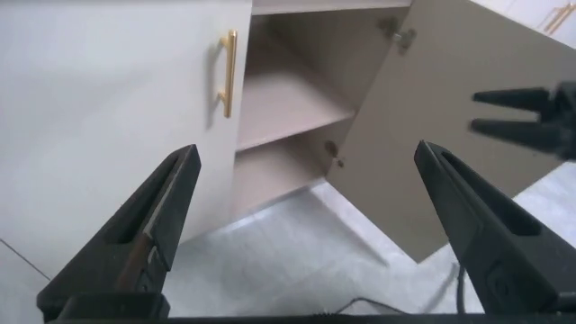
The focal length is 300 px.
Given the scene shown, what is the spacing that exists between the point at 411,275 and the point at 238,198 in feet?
2.14

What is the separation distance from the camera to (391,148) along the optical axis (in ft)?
2.54

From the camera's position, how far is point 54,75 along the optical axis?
31.2cm

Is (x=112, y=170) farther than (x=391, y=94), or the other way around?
(x=391, y=94)

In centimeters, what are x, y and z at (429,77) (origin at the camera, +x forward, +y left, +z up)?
(62.2, -30.2, 18.8)

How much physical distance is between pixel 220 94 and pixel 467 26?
460 mm

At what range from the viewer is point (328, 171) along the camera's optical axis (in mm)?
1018

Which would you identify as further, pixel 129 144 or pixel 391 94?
pixel 391 94

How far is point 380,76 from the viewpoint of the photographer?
721mm

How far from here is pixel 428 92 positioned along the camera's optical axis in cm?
63.6

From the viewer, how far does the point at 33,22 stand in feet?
0.89

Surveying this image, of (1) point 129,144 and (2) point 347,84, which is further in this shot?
(2) point 347,84

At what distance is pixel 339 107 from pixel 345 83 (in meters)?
0.07

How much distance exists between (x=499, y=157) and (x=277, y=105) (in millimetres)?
498

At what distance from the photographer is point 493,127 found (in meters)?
0.28

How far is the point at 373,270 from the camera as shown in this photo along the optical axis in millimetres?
985

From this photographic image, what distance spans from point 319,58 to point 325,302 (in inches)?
28.81

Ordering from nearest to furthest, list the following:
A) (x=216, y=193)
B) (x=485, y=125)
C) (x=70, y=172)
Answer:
1. (x=485, y=125)
2. (x=70, y=172)
3. (x=216, y=193)

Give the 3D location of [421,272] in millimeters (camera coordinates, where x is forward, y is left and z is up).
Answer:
(1021, -468, -371)

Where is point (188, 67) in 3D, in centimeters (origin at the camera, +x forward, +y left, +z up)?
(39.3, 13.3, 13.3)

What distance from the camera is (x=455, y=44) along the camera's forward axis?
21.89 inches

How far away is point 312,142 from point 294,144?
7.2 cm

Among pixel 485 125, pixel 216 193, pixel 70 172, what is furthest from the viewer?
pixel 216 193
